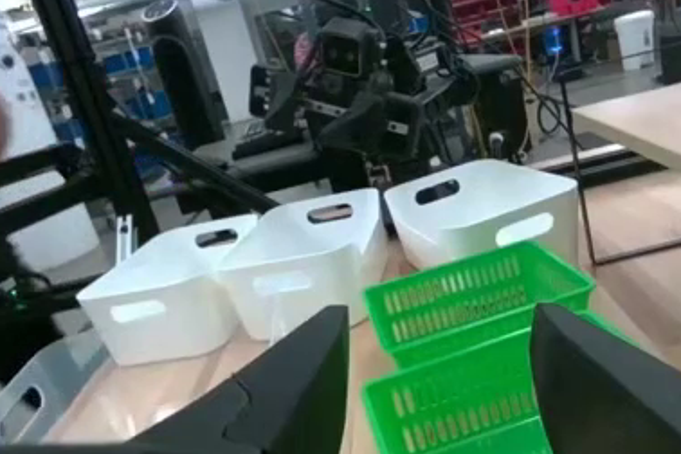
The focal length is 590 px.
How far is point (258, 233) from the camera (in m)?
0.68
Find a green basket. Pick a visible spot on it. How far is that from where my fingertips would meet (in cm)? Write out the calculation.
Where the fingertips would meet: at (447, 333), depth ≈ 10.9 cm
Green basket: at (498, 281), depth ≈ 50.6 cm
Forward = object depth - fingertip depth = 50.6 - 10.9 = 39.7 cm
Right of the fingertips ≈ 8.2 cm
Down from the fingertips ≈ 2.3 cm
Distance = √(forward² + right² + down²) = √(39.7² + 8.2² + 2.3²) = 40.6 cm
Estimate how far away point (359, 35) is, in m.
0.57
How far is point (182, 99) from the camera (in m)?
1.82
